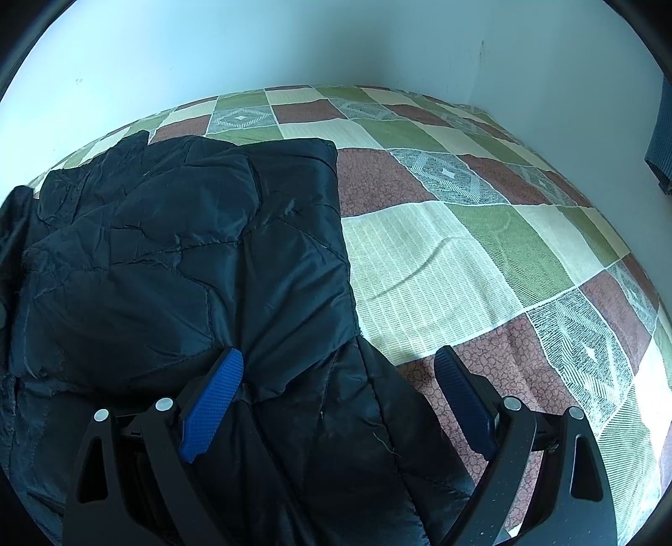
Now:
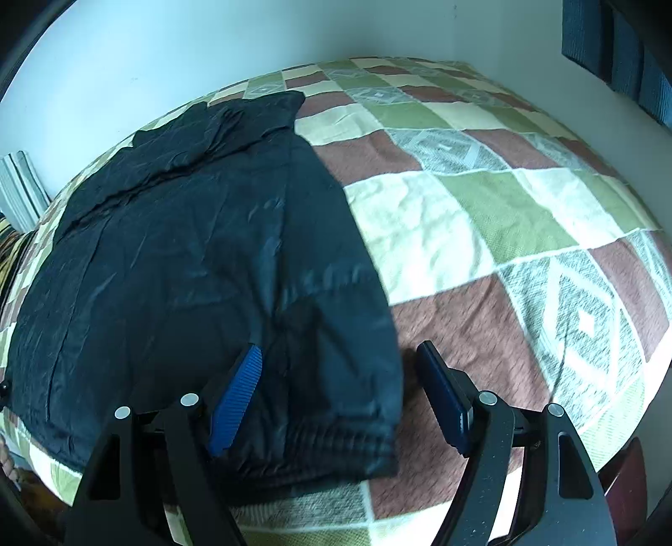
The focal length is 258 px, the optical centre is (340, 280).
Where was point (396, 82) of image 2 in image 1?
[449, 144]
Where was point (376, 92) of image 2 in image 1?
[443, 166]
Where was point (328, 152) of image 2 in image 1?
hidden
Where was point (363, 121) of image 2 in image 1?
[481, 272]
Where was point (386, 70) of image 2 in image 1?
[417, 114]
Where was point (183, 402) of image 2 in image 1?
on the gripper
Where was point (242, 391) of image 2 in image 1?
on the gripper
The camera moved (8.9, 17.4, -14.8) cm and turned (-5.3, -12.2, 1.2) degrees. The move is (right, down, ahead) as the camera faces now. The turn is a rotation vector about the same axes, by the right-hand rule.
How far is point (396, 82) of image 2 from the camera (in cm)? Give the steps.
In image 1: (449, 144)
Lens distortion: too large to triangulate
Depth ≈ 37.9 cm
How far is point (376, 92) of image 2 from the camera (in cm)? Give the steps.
In image 1: (443, 166)
Lens distortion: too large to triangulate
Depth ≈ 34.3 cm
